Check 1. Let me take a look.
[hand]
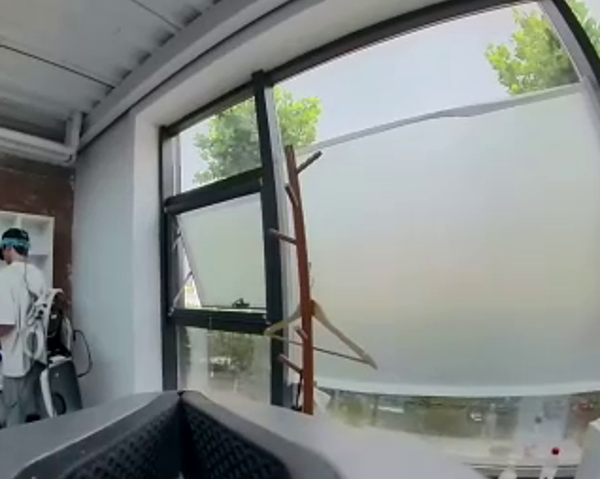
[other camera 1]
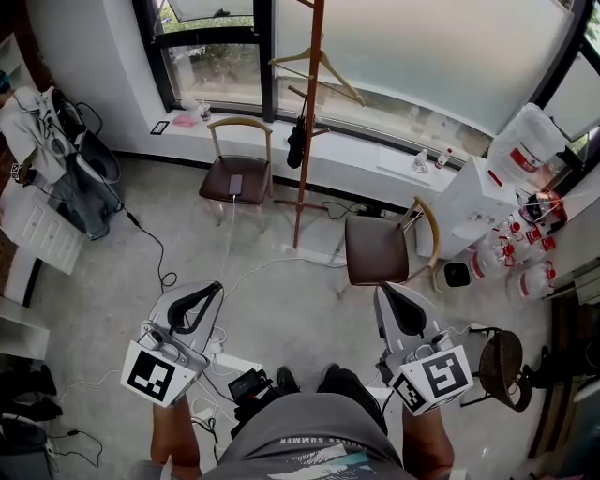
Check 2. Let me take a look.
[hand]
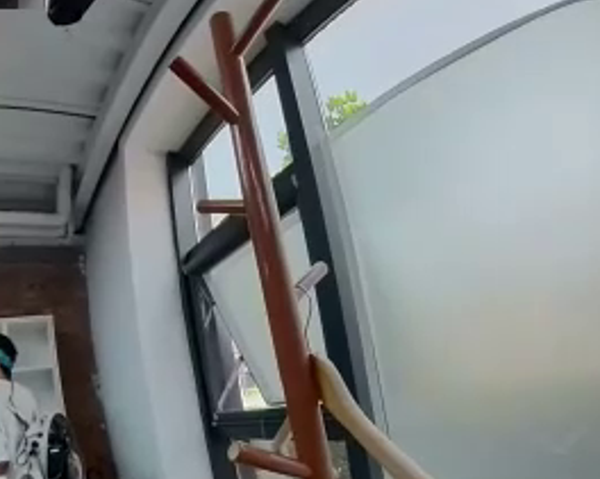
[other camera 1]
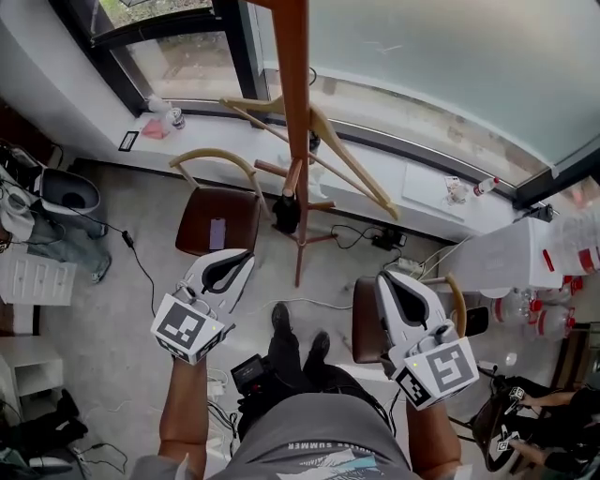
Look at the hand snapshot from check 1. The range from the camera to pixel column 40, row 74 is 1.32 meters.
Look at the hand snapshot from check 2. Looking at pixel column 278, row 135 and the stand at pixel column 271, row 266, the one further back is pixel column 278, row 135.
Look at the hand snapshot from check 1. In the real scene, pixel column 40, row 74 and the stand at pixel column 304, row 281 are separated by 2.31 meters, point to point.
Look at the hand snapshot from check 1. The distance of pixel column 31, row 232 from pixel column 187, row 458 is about 2.58 meters.
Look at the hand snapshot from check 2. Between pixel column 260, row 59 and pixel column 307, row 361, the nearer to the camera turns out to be pixel column 307, row 361.
